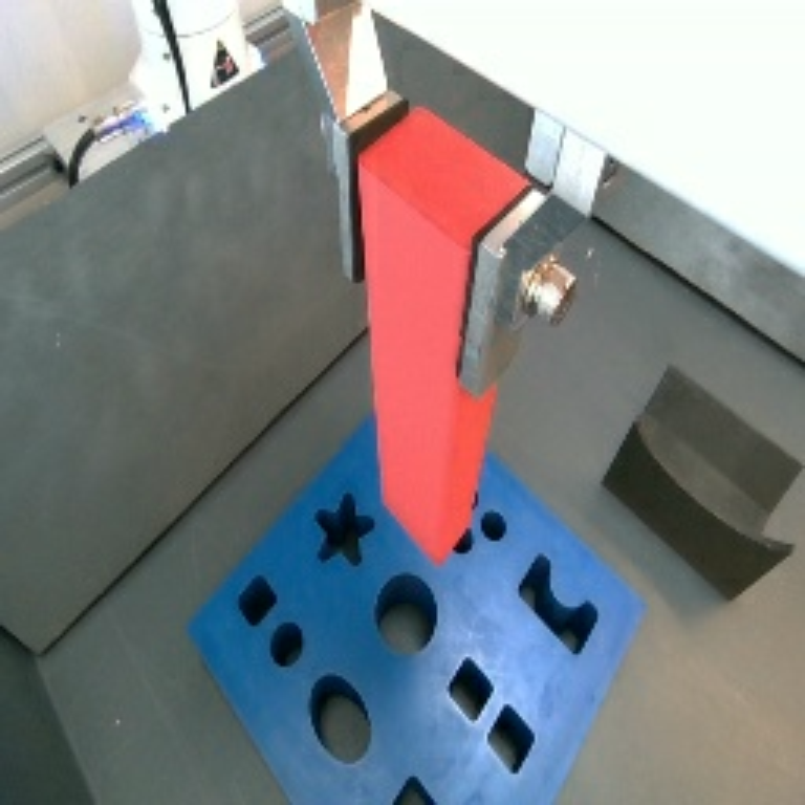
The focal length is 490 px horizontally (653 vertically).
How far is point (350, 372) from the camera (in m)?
0.492
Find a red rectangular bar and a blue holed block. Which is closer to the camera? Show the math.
Red rectangular bar: at (426, 190), depth: about 12.1 cm
Blue holed block: at (488, 671), depth: about 32.0 cm
Comparison: 12.1 < 32.0
Closer: red rectangular bar
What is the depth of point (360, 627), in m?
0.333
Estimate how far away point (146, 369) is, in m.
0.399
